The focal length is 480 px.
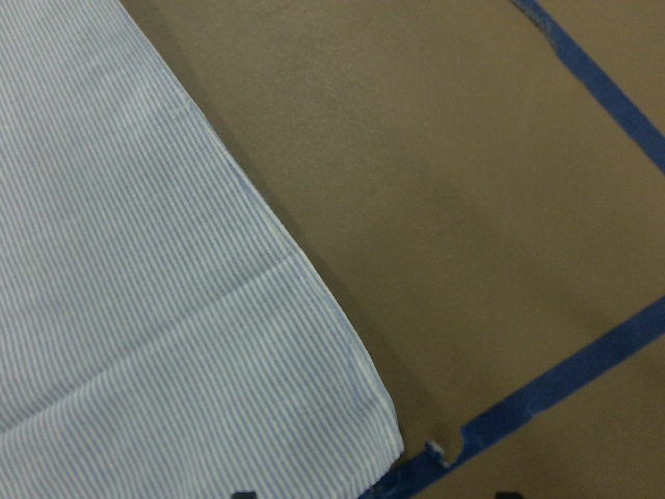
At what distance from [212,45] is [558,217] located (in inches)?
6.61

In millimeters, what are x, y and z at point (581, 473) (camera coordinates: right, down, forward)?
(81, 74, 156)

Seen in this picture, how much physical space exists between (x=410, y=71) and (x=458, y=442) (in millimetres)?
147

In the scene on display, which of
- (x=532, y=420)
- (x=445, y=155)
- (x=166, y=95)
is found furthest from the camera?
(x=166, y=95)

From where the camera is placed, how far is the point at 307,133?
203 millimetres

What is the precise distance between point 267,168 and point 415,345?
9.3 centimetres

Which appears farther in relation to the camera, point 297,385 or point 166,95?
point 166,95

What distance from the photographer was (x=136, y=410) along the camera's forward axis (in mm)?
180

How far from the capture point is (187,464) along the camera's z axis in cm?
17.1

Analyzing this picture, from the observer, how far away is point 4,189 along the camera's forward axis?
0.698ft

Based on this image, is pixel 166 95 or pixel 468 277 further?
pixel 166 95

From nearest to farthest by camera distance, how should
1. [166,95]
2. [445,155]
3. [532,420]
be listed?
[532,420], [445,155], [166,95]

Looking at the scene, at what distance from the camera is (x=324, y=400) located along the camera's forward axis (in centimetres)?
17.2

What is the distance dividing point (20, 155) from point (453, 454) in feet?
0.724

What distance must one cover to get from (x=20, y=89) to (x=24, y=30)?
34mm

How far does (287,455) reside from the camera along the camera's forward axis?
0.169m

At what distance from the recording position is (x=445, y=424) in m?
0.166

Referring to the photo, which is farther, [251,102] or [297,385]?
[251,102]

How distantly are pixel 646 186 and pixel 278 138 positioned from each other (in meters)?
0.144

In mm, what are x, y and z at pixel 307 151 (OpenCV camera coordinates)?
(-11, -40, 201)

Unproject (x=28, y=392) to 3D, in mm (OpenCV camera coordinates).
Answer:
(-119, 56, 186)

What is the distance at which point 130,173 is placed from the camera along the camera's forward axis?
0.674ft

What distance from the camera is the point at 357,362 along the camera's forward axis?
17.3cm
